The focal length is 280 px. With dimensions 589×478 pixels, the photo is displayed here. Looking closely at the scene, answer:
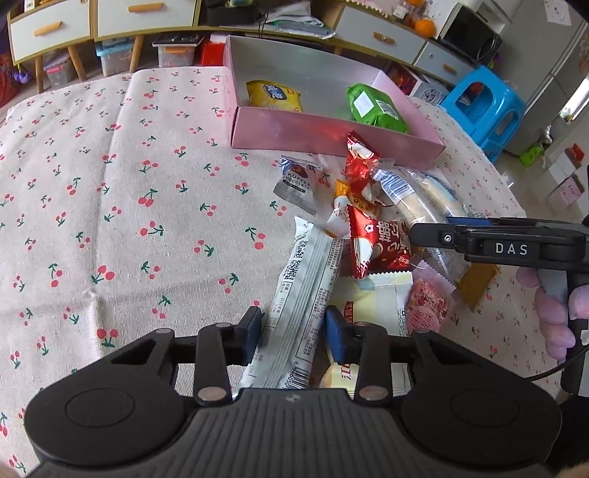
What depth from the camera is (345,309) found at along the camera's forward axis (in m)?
0.164

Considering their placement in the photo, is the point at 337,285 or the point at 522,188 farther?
the point at 522,188

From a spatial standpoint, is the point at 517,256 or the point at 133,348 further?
the point at 517,256

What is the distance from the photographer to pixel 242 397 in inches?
2.29

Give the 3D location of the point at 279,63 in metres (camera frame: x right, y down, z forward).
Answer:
(-0.018, -0.268, 0.327)

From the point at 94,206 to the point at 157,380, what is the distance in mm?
171

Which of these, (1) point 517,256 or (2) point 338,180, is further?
(2) point 338,180

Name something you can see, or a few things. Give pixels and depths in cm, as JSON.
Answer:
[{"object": "long white-wrapped bar", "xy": [305, 290], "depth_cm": 15.0}]

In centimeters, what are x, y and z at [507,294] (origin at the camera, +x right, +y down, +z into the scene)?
(26.1, 5.4, 25.4)

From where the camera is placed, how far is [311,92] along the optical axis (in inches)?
12.85

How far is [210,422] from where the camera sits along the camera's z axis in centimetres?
4.9

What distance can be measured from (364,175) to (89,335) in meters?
0.242

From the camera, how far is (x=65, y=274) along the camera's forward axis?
0.453ft

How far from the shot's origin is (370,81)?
14.91 inches

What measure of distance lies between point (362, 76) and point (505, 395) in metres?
0.457

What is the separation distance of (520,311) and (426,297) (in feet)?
0.692

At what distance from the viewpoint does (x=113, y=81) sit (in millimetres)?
242

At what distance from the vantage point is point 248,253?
0.185 m
